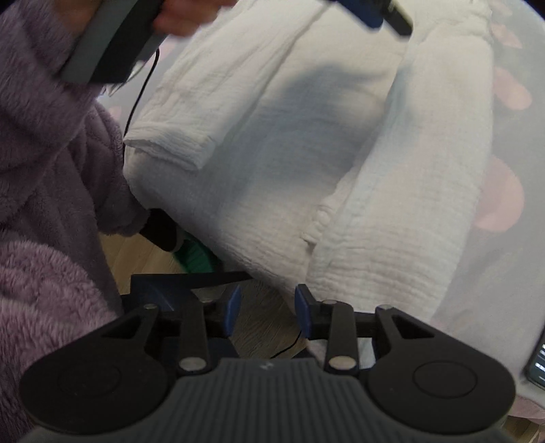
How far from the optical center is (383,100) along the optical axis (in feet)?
0.662

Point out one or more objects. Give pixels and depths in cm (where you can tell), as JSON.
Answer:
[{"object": "folded cuff", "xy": [170, 146], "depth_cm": 27.3}, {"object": "garment", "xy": [272, 153], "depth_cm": 22.8}, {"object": "purple fleece sleeve", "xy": [44, 135]}]

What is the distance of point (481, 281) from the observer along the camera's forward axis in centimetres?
15.1

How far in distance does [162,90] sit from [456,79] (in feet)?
1.261

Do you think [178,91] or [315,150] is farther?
[178,91]

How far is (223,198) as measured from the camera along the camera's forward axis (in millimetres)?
236

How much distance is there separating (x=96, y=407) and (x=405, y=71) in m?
0.312

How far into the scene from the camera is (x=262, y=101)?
0.804ft

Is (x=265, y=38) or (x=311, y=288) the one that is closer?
(x=311, y=288)

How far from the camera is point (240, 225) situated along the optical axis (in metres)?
0.226

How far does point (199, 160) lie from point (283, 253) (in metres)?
0.133

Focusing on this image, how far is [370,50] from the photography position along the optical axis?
0.713ft

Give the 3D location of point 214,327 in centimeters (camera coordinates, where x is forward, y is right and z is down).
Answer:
(9.3, -2.1, 3.8)

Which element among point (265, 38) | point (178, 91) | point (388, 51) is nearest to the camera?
point (388, 51)

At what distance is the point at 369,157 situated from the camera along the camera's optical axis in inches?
7.77

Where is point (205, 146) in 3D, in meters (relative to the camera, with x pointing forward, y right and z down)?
(0.257, -0.067, -0.088)

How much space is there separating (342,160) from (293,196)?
0.172 ft

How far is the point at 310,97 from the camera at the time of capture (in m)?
0.228
